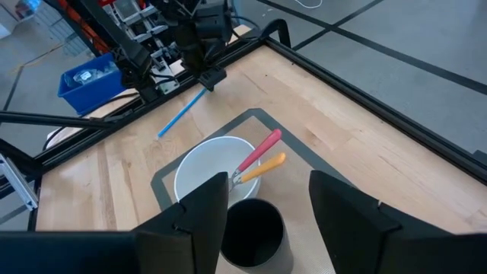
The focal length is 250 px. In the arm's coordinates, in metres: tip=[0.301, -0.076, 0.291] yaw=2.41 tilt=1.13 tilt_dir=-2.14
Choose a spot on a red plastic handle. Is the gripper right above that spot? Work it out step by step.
Red plastic handle: pixel (272, 138)
Where the gripper would land: below the image
Offset right in the image: about -0.028 m
Offset up in the image: about 0.193 m
Image right, in the arm's axes = (cos(yaw), sin(yaw)) = (cos(2.41), sin(2.41)) = (-0.744, 0.668)
Image up, in the arm's axes = (-sin(yaw), cos(yaw)) = (-0.668, -0.744)
Move = offset right * image right + offset up * image up = -0.028 * (-0.744, 0.668) + 0.193 * (-0.668, -0.744) = (-0.108, -0.162) m
Target = tip + move = (0.301, -0.076) + (-0.108, -0.162) = (0.193, -0.238) m
Length of the move = sqrt((-0.108)^2 + (-0.162)^2) = 0.195 m
Lined up (within 0.02 m)? 0.195 >= 0.02, so no
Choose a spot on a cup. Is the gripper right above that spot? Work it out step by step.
Cup: pixel (256, 248)
Where the gripper would land: below the image
Offset right in the image: about -0.082 m
Offset up in the image: about 0.064 m
Image right, in the arm's axes = (cos(yaw), sin(yaw)) = (cos(2.41), sin(2.41)) = (-0.744, 0.668)
Image up, in the arm's axes = (-sin(yaw), cos(yaw)) = (-0.668, -0.744)
Move = offset right * image right + offset up * image up = -0.082 * (-0.744, 0.668) + 0.064 * (-0.668, -0.744) = (0.018, -0.102) m
Target = tip + move = (0.301, -0.076) + (0.018, -0.102) = (0.319, -0.178) m
Length of the move = sqrt(0.018^2 + (-0.102)^2) = 0.104 m
Lined up (within 0.02 m)? 0.104 >= 0.02, so no
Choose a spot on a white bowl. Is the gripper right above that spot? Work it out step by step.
White bowl: pixel (221, 153)
Where the gripper would land: below the image
Offset right in the image: about -0.137 m
Offset up in the image: about 0.232 m
Image right, in the arm's axes = (cos(yaw), sin(yaw)) = (cos(2.41), sin(2.41)) = (-0.744, 0.668)
Image up, in the arm's axes = (-sin(yaw), cos(yaw)) = (-0.668, -0.744)
Move = offset right * image right + offset up * image up = -0.137 * (-0.744, 0.668) + 0.232 * (-0.668, -0.744) = (-0.053, -0.264) m
Target = tip + move = (0.301, -0.076) + (-0.053, -0.264) = (0.248, -0.340) m
Length of the move = sqrt((-0.053)^2 + (-0.264)^2) = 0.269 m
Lined up (within 0.02 m)? 0.269 >= 0.02, so no
